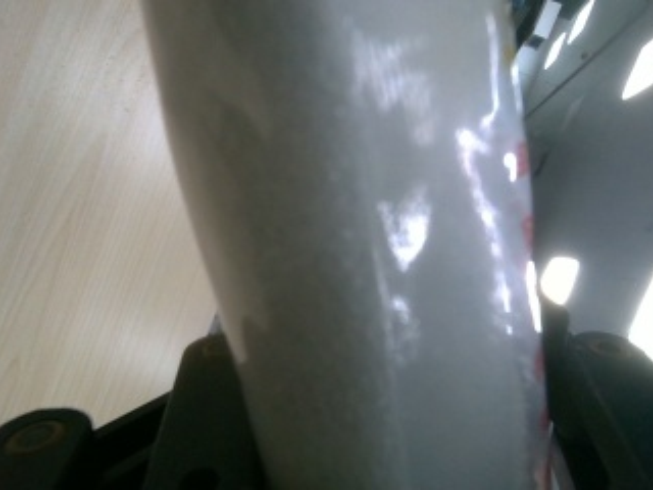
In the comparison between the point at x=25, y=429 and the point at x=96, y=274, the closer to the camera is the point at x=25, y=429.
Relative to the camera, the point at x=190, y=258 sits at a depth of 18.6 in.
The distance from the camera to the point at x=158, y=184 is 14.1 in.
